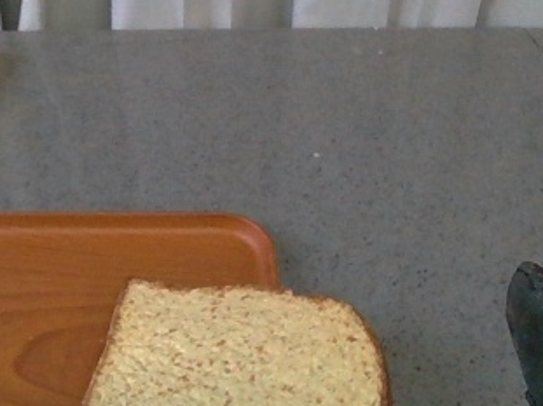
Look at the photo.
What is the distance between the camera and the point at [257, 368]? Reply in plain English.
Maybe 34.8 centimeters.
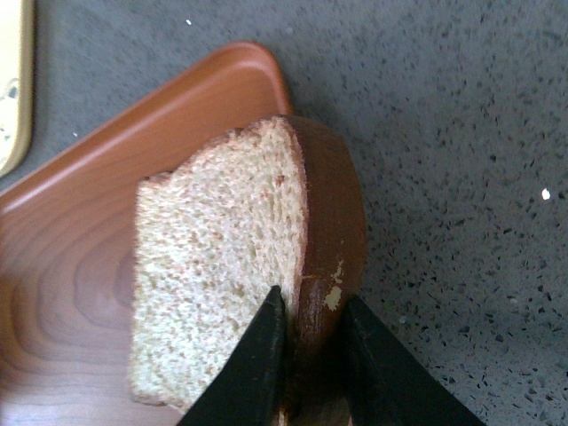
What is the distance between the camera and the point at [361, 411]? Reply in plain English.
Maybe 7.9 centimeters.
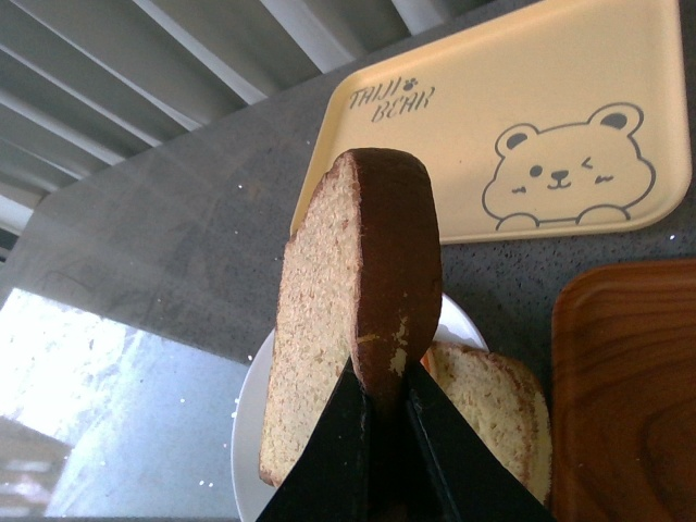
What is the distance between the camera and the point at [646, 364]? Reply in plain English.
Maybe 21.4 centimeters.
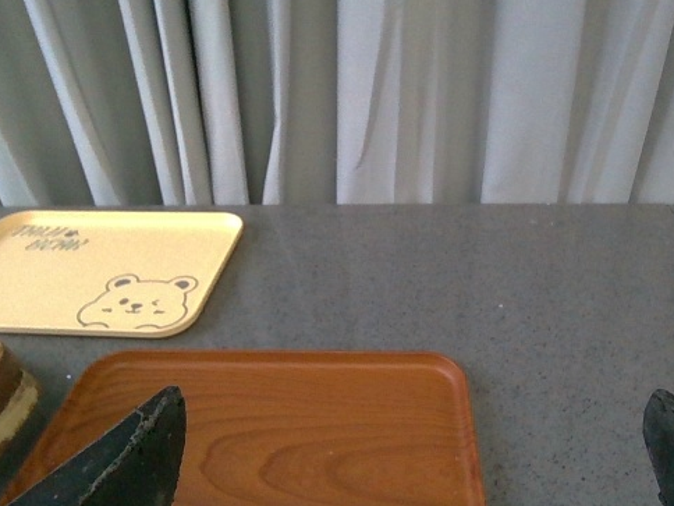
What is the distance between the camera and the point at [269, 452]? Reply in plain English.
Maybe 38.0 centimeters.
